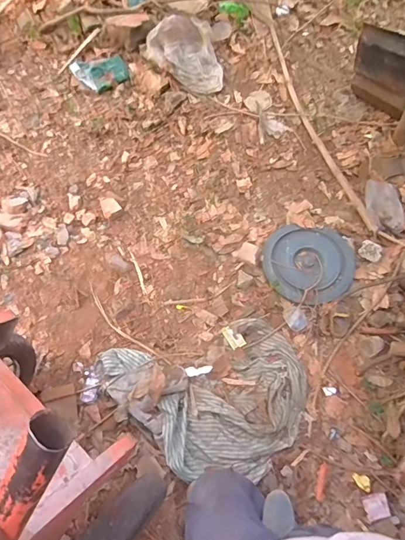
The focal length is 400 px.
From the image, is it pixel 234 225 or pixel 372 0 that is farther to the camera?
pixel 372 0

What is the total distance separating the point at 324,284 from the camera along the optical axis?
1.599 metres

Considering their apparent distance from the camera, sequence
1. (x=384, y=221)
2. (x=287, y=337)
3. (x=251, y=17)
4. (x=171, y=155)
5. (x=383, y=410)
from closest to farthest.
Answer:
(x=383, y=410), (x=287, y=337), (x=384, y=221), (x=171, y=155), (x=251, y=17)

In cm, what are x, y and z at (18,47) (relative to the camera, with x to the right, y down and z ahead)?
(-96.0, -116.2, 209.1)

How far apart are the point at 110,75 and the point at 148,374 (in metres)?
1.495

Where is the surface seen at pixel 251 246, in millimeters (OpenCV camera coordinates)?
(206, -96, 1666)

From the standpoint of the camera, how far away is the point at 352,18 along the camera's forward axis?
2267 millimetres

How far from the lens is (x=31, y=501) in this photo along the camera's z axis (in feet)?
1.157

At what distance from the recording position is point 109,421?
1.413 meters

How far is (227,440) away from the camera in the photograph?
1.362 meters

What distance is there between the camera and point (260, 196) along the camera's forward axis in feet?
5.928

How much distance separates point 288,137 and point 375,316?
0.922m

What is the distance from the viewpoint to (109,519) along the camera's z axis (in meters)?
0.873

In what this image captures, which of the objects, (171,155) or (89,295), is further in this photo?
(171,155)

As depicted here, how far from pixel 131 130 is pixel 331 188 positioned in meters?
0.978

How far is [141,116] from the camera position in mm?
1955

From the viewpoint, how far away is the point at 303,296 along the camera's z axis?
158.2 cm

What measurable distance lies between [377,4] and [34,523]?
2.890 meters

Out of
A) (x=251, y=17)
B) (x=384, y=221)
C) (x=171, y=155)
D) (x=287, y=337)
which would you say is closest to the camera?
(x=287, y=337)

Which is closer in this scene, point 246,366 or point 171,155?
point 246,366

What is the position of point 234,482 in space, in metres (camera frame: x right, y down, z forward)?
(0.065, 0.437, 0.823)

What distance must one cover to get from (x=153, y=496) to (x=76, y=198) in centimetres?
125.5

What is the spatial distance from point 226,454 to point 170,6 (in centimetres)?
213.6
